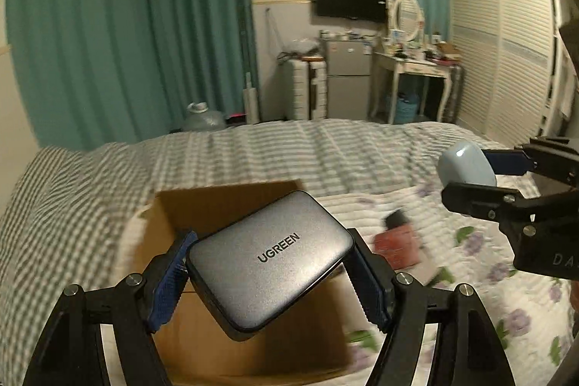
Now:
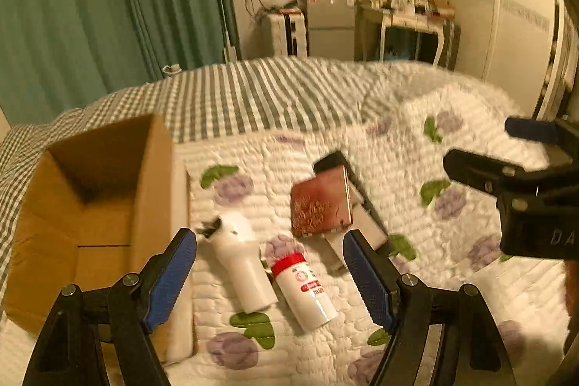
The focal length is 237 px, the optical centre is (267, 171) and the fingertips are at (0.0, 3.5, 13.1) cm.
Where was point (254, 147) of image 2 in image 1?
[341, 207]
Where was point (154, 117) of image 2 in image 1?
[295, 185]
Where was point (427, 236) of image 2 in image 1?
[460, 267]
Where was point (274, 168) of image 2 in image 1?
[358, 224]
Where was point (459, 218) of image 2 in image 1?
[480, 252]
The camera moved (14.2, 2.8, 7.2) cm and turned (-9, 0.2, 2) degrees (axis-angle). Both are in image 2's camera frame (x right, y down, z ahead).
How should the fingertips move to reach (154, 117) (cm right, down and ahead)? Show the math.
Match in image 1: (295, 185)
Lens distortion: too large to triangulate
Depth ≈ 20.3 cm
Right of the camera ≈ -10.8 cm
Down from the camera ≈ -5.1 cm
From the fingertips = (right, down, depth) - fingertips = (-10.8, -5.1, 20.3) - (0.0, 3.5, 13.1) = (-10.8, -8.6, 7.2) cm
Between the fingers? no
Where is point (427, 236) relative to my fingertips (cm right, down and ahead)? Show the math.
Match in image 1: (460, 267)
Lens distortion: too large to triangulate
Depth ≈ 22.2 cm
Right of the camera ≈ 18.7 cm
Down from the camera ≈ 7.6 cm
From the fingertips = (right, down, depth) - fingertips = (18.7, 7.6, 22.2) - (0.0, 3.5, 13.1) = (18.7, 4.1, 9.1) cm
Between the fingers? no
